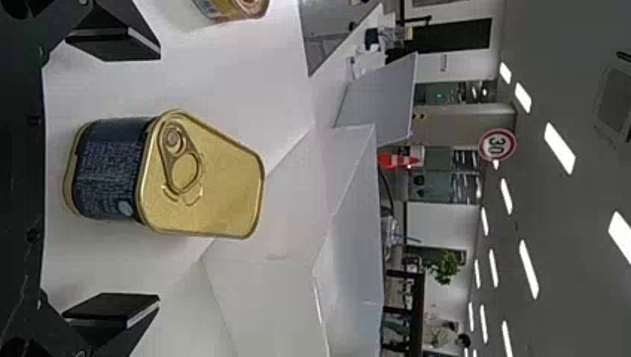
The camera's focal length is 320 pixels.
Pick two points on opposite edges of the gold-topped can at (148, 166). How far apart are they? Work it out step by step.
Physical span ~ 10.8 cm
Edge pixels: (72, 151), (263, 190)
Span in pixels = sqrt((263 - 72)**2 + (190 - 151)**2) = 195 px
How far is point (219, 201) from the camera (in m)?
0.185
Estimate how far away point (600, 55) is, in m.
3.660
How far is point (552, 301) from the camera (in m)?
4.729
